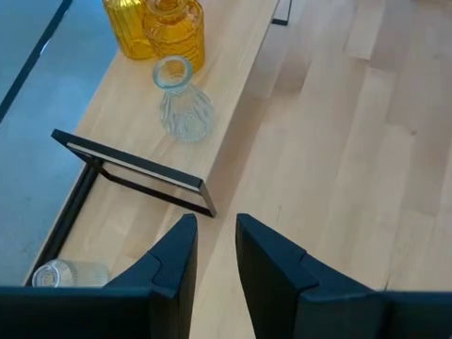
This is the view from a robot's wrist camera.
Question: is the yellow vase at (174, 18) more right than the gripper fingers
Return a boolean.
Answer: False

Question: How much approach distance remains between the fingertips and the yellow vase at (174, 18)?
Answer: Around 28.4 centimeters.

